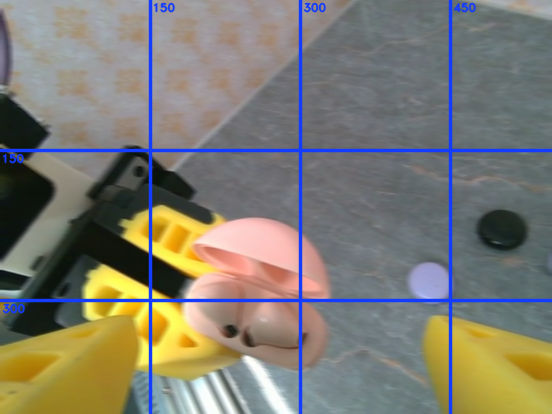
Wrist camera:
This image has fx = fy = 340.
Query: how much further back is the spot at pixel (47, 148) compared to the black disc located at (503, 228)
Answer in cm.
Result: Approximately 23.8 centimeters.
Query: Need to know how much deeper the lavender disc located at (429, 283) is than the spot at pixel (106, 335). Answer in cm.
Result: Approximately 31.1 centimeters.
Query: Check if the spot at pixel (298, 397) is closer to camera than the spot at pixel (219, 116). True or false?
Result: True.
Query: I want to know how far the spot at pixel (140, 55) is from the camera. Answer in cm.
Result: Approximately 62.2 centimeters.
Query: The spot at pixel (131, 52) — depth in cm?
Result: Approximately 60.9 centimeters.
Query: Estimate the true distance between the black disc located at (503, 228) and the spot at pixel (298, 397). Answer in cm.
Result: Approximately 31.3 centimeters.
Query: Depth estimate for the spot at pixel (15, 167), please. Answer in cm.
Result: Approximately 11.5 centimeters.
